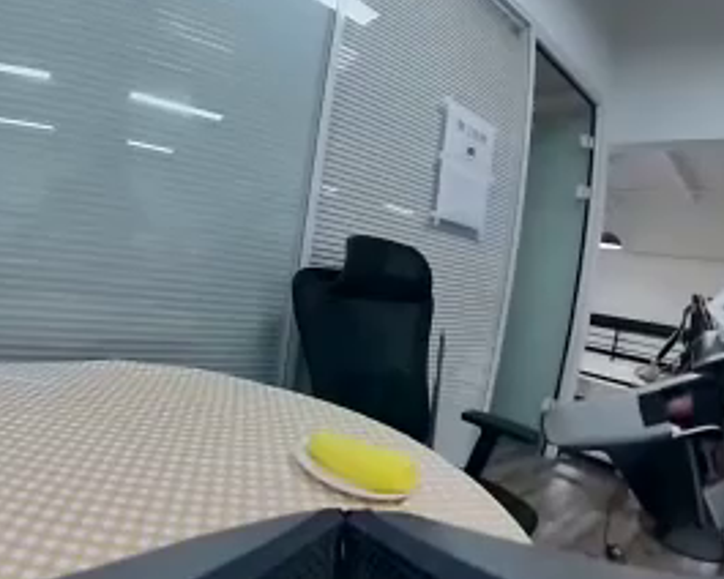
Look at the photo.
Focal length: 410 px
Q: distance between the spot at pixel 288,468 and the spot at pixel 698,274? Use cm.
about 391.2 cm
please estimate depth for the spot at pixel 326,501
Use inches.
about 16.7 in
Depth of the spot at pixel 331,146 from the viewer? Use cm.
about 120.1 cm
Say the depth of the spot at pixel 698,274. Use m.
about 3.026 m
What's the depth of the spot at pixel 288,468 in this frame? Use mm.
about 487 mm
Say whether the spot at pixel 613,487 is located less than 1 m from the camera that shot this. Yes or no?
no
